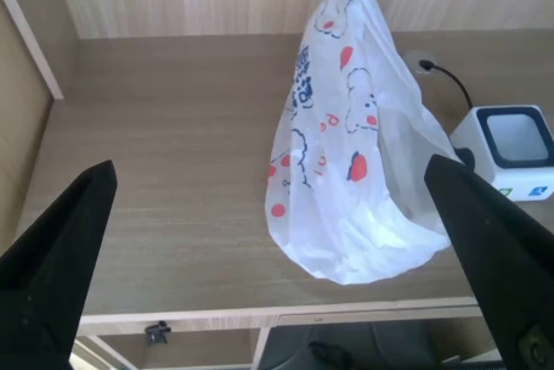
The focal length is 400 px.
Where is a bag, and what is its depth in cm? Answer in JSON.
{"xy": [355, 224], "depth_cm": 38.8}
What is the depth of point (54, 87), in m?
0.58
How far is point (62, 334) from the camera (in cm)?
9.2
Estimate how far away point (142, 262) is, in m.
0.47
